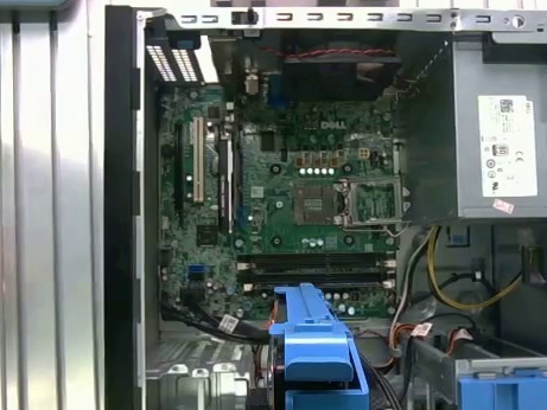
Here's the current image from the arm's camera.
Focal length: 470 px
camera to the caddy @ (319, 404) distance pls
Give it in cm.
About 11.6cm from the camera.
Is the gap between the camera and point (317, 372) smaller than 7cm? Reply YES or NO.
NO
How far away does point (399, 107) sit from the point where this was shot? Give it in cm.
Estimated at 50.2cm.
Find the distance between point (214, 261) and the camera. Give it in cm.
Somewhere near 48.1cm.
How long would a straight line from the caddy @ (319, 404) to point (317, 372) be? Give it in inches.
Just about 0.3in.
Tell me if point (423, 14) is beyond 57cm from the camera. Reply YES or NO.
NO
